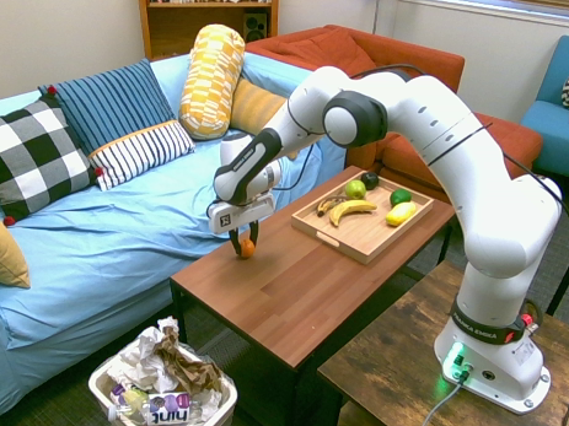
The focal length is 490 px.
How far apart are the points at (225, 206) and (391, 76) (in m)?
0.573
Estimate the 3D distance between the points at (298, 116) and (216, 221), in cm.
42.2
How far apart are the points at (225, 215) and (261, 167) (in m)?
0.279
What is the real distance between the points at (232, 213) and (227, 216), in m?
0.017
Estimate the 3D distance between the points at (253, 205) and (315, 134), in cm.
38.9
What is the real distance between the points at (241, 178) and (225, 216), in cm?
22.3
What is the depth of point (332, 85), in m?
0.930
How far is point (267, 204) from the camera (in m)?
1.375
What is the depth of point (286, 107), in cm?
101.9
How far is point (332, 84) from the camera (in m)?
0.931
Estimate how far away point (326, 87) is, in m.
0.933
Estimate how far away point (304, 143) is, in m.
1.036
